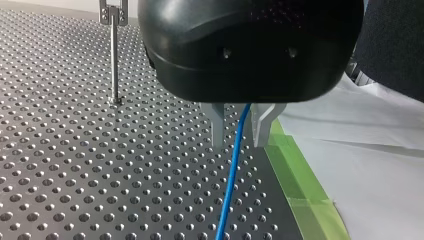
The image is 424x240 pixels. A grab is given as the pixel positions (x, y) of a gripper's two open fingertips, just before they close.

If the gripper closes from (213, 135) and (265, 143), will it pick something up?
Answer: Yes

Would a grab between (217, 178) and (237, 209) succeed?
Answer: No

